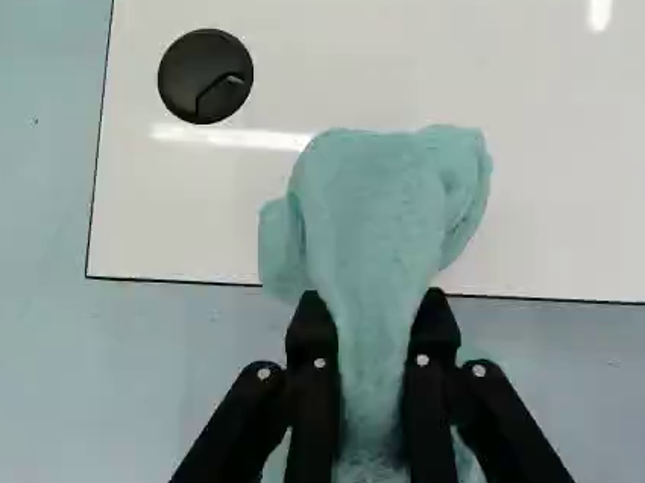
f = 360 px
What does the round black grommet located at 207,76 measure across (m)?
0.090 metres.
What depth would a depth sensor at the camera report for the round black grommet located at 207,76 (m)?
0.330 metres.
